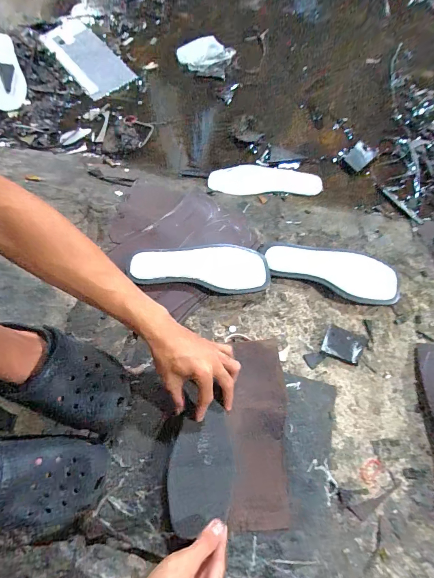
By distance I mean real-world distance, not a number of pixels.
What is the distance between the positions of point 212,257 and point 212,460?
0.31 metres

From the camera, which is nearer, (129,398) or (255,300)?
(129,398)

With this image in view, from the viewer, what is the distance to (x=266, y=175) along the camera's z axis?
681mm

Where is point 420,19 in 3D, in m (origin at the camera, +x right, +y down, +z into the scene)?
(0.588, -0.781, 0.884)

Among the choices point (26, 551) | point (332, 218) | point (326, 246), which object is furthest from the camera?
point (332, 218)

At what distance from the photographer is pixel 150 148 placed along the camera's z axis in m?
0.72

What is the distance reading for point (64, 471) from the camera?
40.7 centimetres

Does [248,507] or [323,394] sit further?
[323,394]

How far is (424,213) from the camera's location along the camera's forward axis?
63.3 cm

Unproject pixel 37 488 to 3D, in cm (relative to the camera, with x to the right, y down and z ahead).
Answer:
(-23.2, 25.7, 39.3)

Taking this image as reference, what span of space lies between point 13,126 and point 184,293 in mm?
637

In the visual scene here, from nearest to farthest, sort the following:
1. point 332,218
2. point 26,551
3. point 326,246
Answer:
point 26,551, point 326,246, point 332,218

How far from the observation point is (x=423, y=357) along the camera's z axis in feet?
1.65

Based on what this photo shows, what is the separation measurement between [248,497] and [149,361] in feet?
0.79

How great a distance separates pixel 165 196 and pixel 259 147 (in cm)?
26.9

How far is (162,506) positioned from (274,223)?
0.50 meters

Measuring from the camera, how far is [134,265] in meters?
0.53

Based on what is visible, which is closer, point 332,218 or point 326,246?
point 326,246

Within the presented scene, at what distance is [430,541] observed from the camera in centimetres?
42.0

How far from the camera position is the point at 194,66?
2.579ft

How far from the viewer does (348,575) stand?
0.41m

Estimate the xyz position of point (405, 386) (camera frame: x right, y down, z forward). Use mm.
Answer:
(307, 160, 498)

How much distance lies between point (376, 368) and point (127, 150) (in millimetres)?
693
